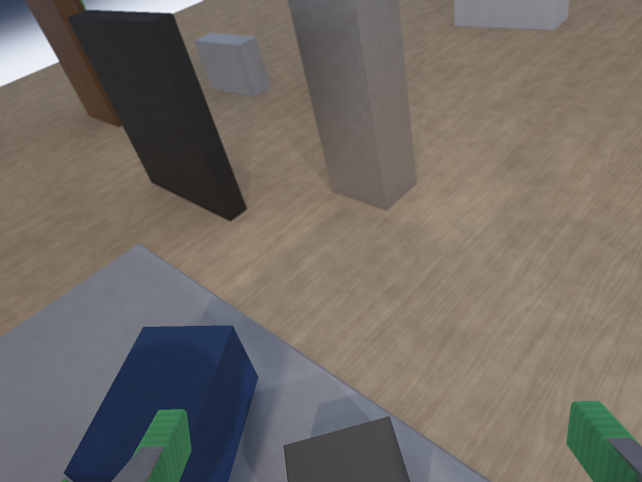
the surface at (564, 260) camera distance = 3.9 feet
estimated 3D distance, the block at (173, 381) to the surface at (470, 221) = 4.2 feet
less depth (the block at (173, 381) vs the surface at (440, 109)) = the block at (173, 381)
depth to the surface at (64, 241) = 5.8 feet
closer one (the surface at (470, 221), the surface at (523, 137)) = the surface at (470, 221)
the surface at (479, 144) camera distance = 5.5 feet
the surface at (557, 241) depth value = 4.1 feet
